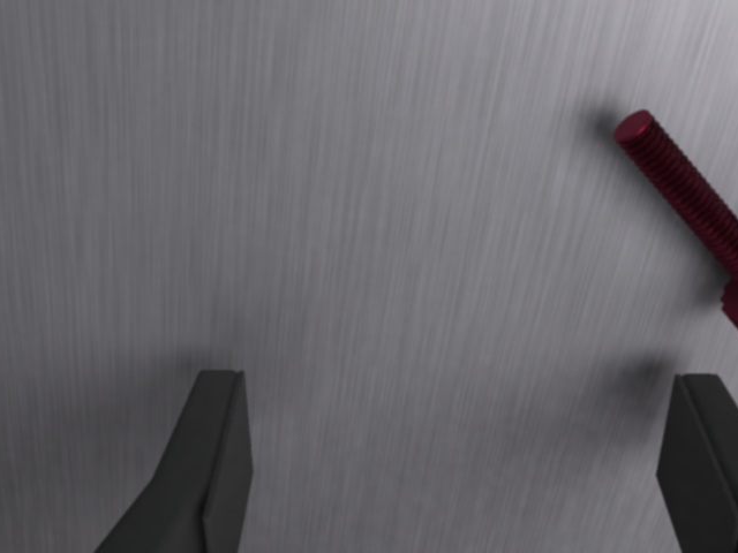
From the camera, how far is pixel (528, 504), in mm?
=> The camera is 171 mm from pixel (528, 504).
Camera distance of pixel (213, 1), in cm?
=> Looks like 12.6 cm.
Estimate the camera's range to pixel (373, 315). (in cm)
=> That's 15.1 cm.
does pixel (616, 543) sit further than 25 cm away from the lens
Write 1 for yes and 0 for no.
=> 0
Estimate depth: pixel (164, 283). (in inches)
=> I'd estimate 5.9 in.
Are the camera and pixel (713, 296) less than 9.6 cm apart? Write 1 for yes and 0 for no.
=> 0
